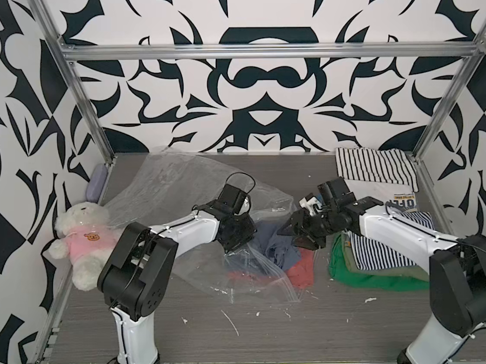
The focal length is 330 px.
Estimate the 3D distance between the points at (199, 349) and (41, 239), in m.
0.508
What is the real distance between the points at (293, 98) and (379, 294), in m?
0.657
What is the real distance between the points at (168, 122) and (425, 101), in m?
0.887
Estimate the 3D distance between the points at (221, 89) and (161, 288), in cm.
72.4
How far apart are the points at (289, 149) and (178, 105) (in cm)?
44.3
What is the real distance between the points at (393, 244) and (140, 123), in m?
0.926
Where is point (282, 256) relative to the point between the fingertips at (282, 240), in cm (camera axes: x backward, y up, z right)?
0.8, -4.3, -0.3
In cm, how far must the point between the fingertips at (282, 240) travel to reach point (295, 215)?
8.9
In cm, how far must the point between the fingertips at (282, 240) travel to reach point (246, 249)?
10.5
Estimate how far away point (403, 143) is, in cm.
124.5
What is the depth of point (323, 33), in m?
0.932
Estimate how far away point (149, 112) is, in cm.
112.7
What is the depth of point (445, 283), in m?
0.472
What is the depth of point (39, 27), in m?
0.867
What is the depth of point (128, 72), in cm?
101.3
